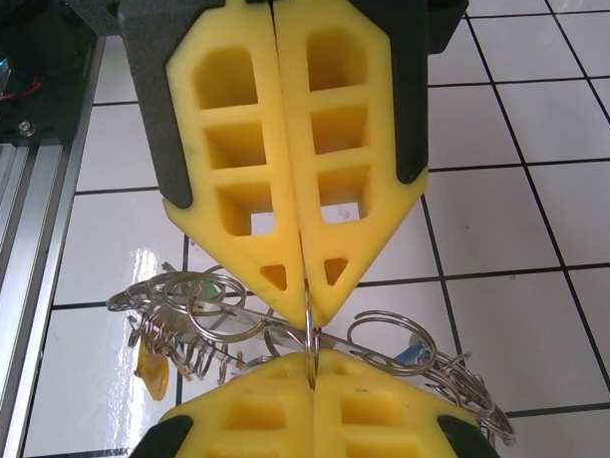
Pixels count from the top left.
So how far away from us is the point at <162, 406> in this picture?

approx. 10.4 inches

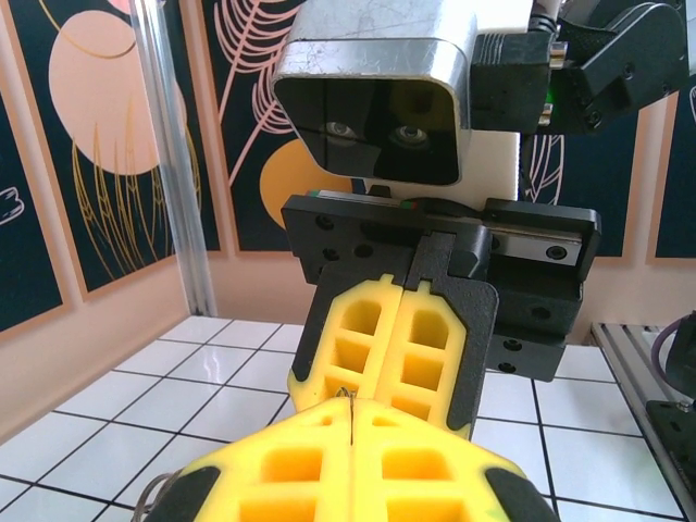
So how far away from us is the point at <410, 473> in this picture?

approx. 2.9 inches

